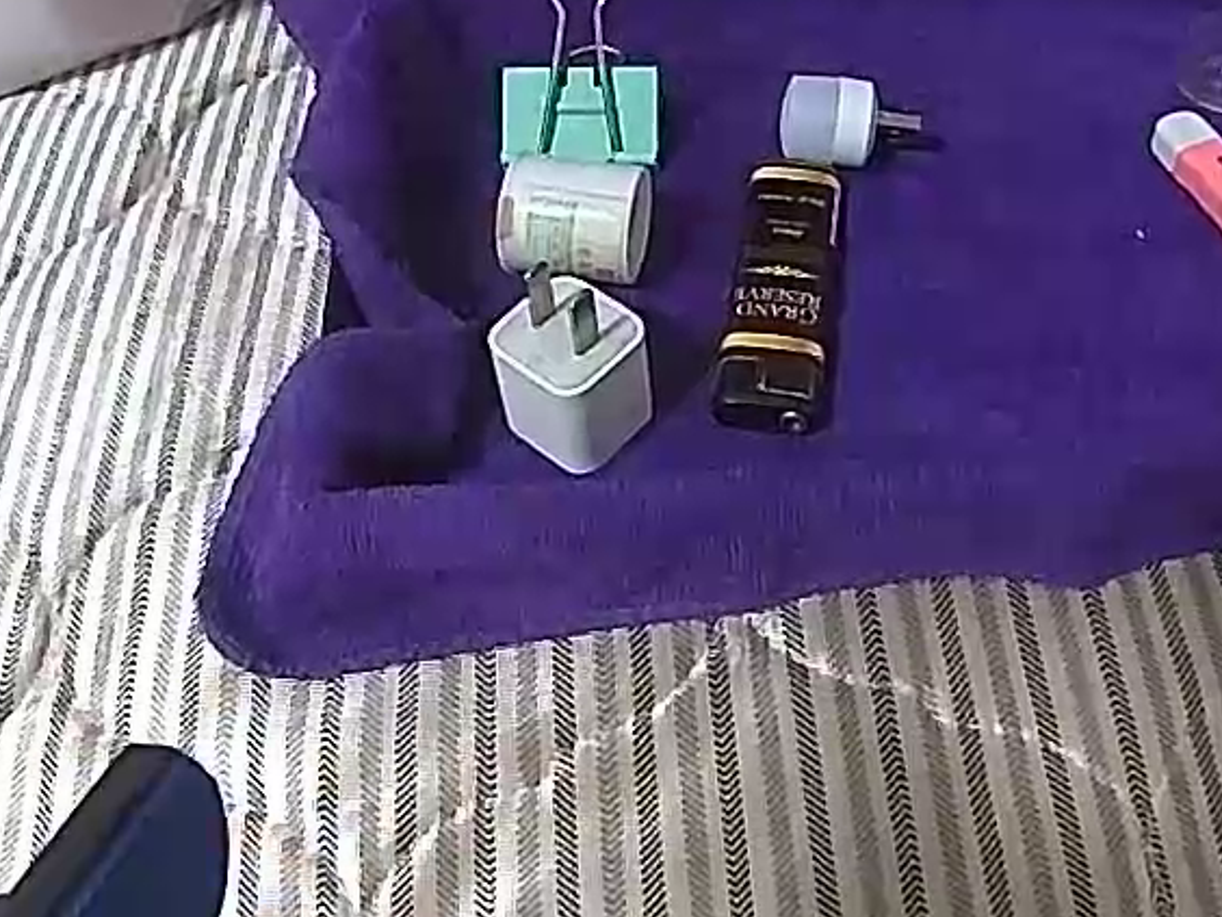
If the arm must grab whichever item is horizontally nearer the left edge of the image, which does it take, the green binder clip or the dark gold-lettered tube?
the green binder clip

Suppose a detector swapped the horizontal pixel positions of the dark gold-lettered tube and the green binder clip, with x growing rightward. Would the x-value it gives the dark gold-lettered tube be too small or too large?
too small

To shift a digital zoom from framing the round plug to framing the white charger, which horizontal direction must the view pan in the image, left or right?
left

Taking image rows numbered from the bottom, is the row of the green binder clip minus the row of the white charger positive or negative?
positive

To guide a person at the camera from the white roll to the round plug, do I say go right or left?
right

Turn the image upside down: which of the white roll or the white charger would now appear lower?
the white roll

